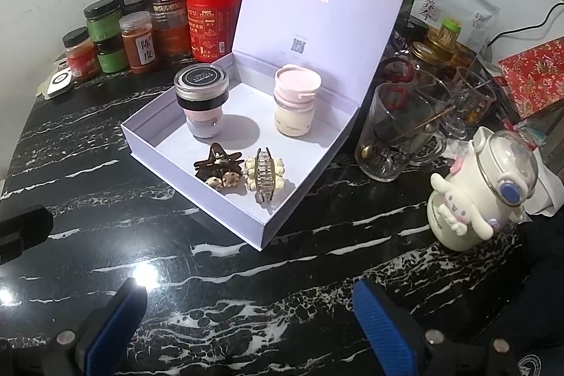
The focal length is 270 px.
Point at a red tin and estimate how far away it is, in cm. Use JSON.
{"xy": [212, 20], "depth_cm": 39.5}
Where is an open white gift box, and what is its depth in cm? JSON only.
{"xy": [146, 150], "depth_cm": 30.9}
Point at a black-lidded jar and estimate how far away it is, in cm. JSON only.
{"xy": [203, 97], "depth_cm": 29.7}
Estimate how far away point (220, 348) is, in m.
0.238
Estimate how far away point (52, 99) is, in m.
0.445
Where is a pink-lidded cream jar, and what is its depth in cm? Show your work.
Pixel: (296, 100)
Opposite edges: (273, 96), (315, 106)
Apparent span = sqrt((315 - 273)^2 + (106 - 96)^2) = 43 px
True span ≈ 5.5 cm
Distance = focal length * true span / apparent span = 270 * 5.5 / 43 = 34.5 cm
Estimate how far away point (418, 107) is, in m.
0.289
